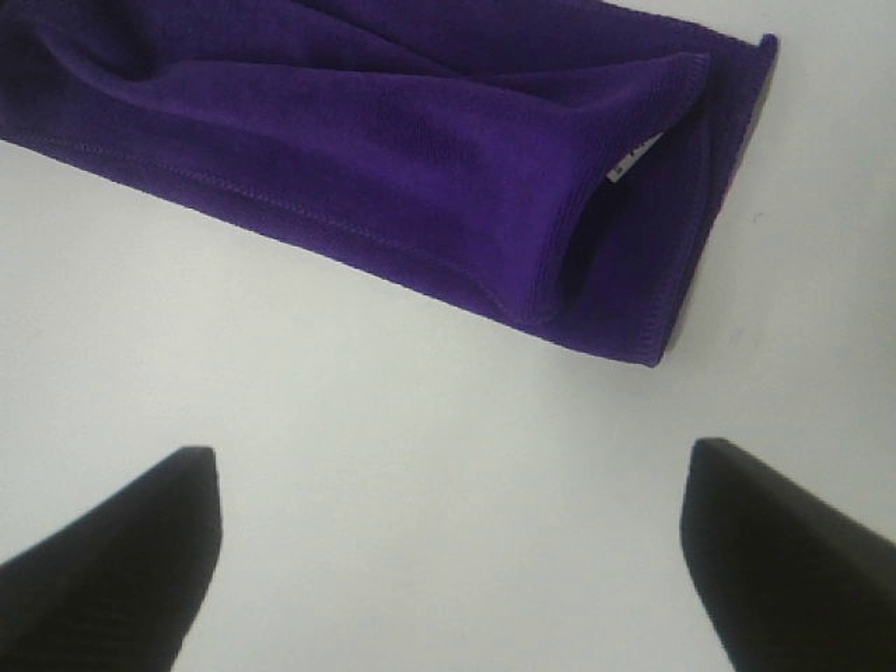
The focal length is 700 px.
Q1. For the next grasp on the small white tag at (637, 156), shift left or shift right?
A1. Right

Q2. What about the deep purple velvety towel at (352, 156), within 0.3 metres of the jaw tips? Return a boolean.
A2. True

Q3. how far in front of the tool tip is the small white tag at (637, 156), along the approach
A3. 11.0 centimetres

